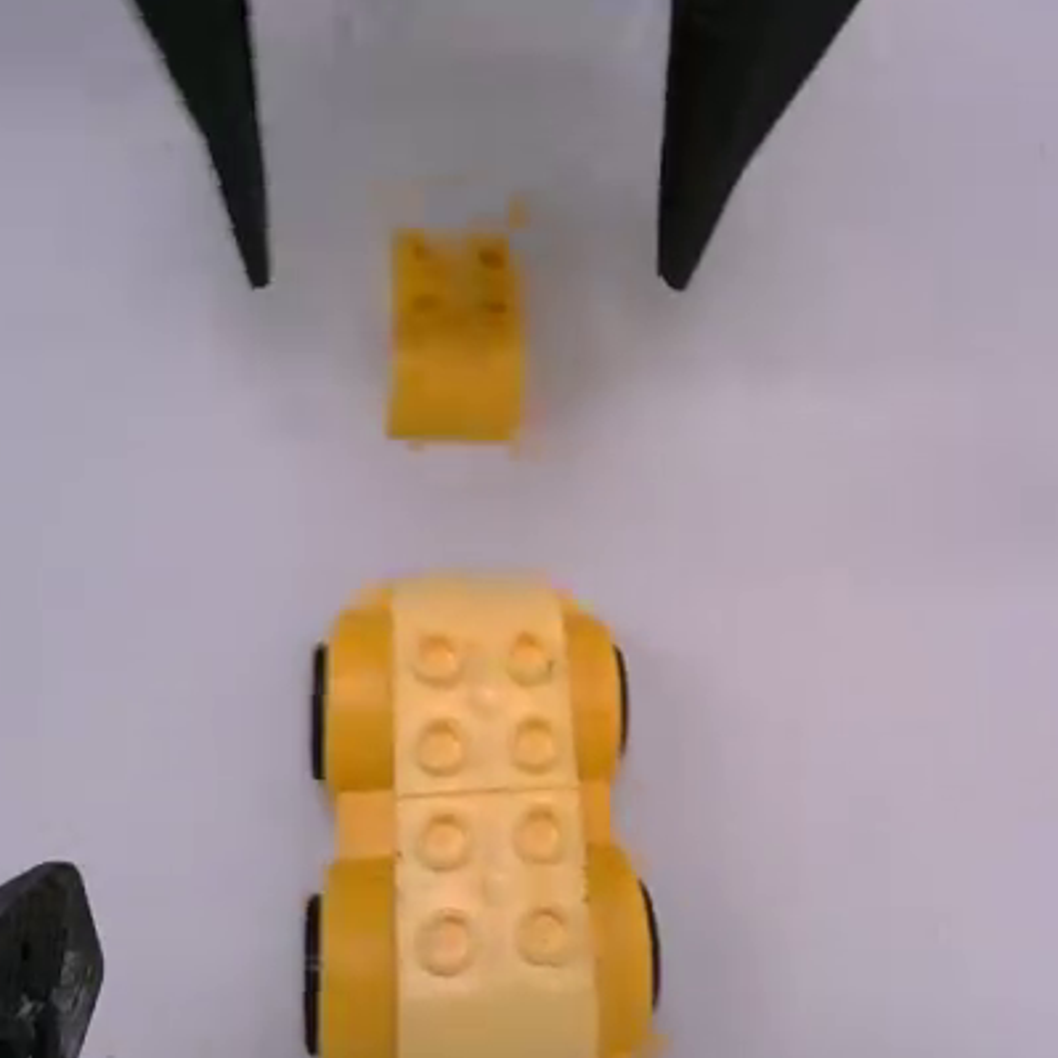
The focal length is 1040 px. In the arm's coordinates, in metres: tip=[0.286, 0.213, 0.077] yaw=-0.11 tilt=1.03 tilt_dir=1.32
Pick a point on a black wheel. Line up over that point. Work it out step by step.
Black wheel: at (314, 908)
Spot straight below the gripper: (493, 1028)
Offset right in the picture ≈ -0.030 m
Offset up in the picture ≈ 0.020 m
Picture right, in the arm's axes = (cos(yaw), sin(yaw)) = (cos(-0.11), sin(-0.11)) = (0.994, -0.110)
Picture up, in the arm's axes = (-sin(yaw), cos(yaw)) = (0.110, 0.994)
Move = offset right * picture right + offset up * picture up = -0.030 * (0.994, -0.110) + 0.020 * (0.110, 0.994) = (-0.028, 0.023) m
New position = tip + move = (0.286, 0.213) + (-0.028, 0.023) = (0.258, 0.236) m
Distance to move = sqrt((-0.028)^2 + 0.023^2) = 0.036 m
Lined up already (within 0.02 m)? 0.036 >= 0.02, so no
